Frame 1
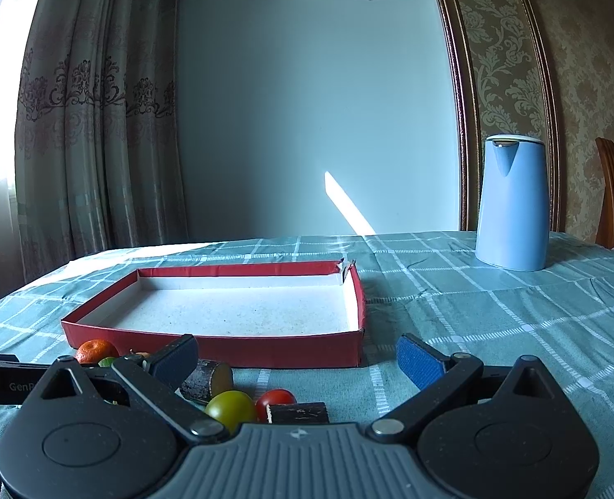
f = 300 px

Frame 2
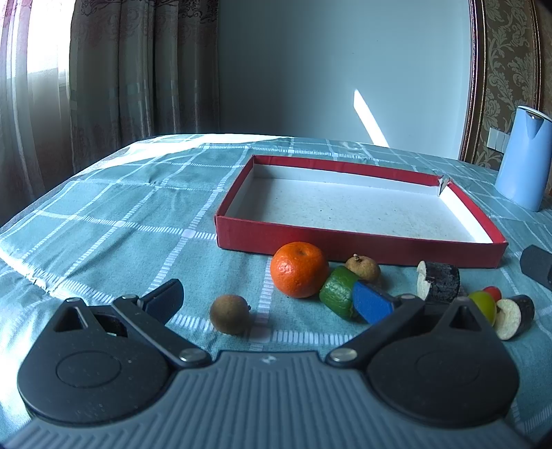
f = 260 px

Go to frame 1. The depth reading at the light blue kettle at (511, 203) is 43.8 cm.
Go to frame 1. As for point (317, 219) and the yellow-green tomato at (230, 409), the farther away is point (317, 219).
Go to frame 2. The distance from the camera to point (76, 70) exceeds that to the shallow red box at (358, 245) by 32.8 cm.
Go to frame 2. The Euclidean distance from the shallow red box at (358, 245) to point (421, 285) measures 6.5 cm.
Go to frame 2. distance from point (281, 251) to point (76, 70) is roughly 86.2 cm
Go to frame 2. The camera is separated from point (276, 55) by 106.7 cm.
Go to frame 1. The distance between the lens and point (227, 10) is 114.0 cm.
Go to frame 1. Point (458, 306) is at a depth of 33.4 cm.
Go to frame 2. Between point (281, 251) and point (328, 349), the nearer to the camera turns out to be point (328, 349).
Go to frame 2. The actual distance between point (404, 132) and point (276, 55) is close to 70.7 cm.
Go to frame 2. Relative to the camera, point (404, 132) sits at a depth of 101.2 cm.
